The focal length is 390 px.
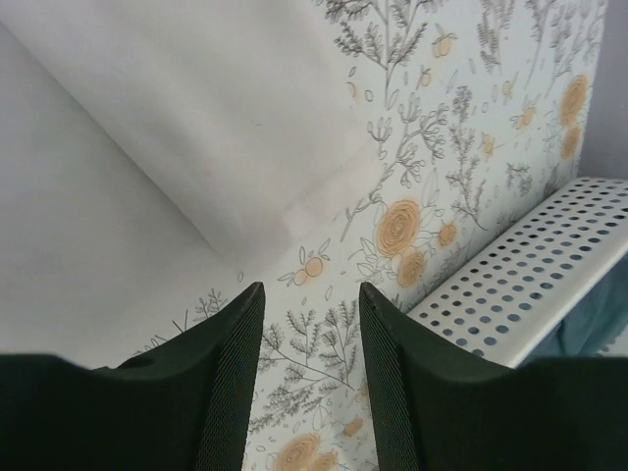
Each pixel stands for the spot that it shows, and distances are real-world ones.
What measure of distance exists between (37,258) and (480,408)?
15.1 cm

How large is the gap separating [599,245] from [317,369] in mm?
210

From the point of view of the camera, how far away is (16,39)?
0.112 meters

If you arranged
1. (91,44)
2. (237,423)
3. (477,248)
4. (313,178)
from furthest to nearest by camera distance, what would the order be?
(477,248), (313,178), (91,44), (237,423)

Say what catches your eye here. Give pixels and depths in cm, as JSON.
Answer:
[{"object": "white basket", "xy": [519, 294], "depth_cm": 25.1}]

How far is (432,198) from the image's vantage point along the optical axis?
0.255 metres

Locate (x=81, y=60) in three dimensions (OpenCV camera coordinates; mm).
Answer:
(-75, -58, 122)

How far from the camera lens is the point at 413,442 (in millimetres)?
65

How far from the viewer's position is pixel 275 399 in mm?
244

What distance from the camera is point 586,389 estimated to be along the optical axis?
3.2 centimetres

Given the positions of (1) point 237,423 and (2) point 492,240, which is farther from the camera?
(2) point 492,240

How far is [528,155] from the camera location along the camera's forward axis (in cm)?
30.6

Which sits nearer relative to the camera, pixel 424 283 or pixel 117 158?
pixel 117 158

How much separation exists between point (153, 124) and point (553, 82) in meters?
0.290

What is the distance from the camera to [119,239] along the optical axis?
15.1 cm

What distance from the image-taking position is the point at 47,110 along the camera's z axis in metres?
0.123

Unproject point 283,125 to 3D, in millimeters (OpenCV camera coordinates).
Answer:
(-14, -51, 173)

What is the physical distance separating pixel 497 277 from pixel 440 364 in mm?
227
